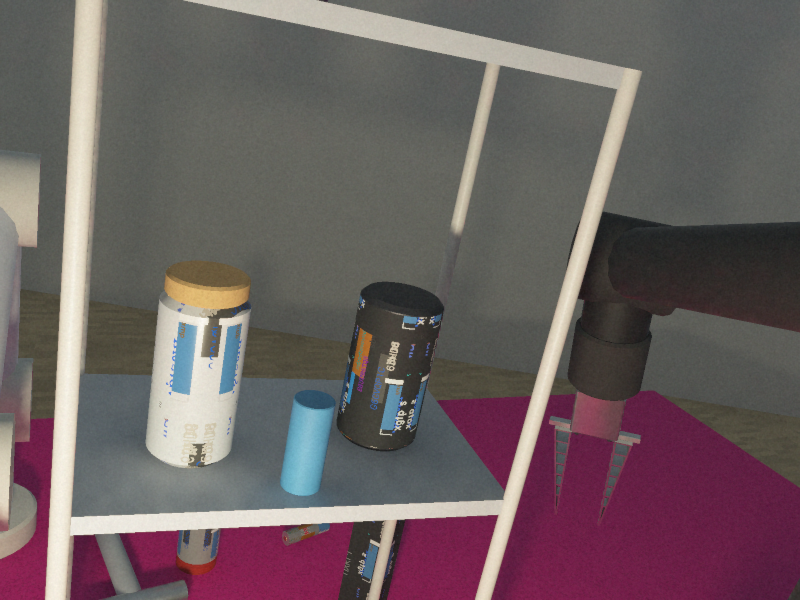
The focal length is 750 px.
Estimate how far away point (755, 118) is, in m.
2.981
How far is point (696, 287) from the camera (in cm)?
51.5
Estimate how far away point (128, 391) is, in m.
0.605
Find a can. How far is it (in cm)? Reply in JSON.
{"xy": [388, 365], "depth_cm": 56.5}
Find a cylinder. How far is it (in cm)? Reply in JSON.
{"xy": [307, 442], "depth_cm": 50.2}
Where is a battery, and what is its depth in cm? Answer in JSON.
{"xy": [303, 532], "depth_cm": 97.6}
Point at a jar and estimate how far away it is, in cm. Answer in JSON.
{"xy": [198, 363], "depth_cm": 48.9}
